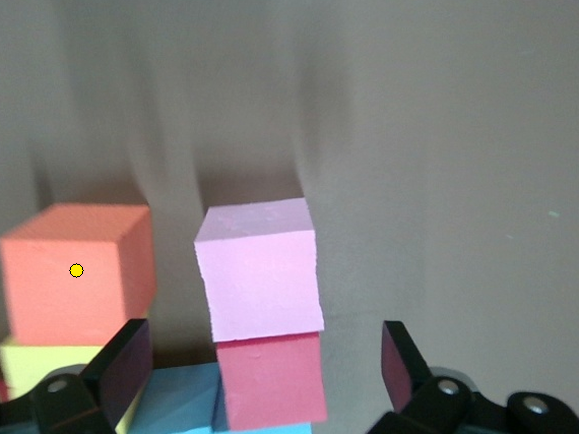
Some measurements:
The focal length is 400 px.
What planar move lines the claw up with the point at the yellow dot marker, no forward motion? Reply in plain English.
About 99 millimeters left and 20 millimeters up.

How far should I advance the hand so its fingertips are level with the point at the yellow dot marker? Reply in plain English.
38 millimeters or so.

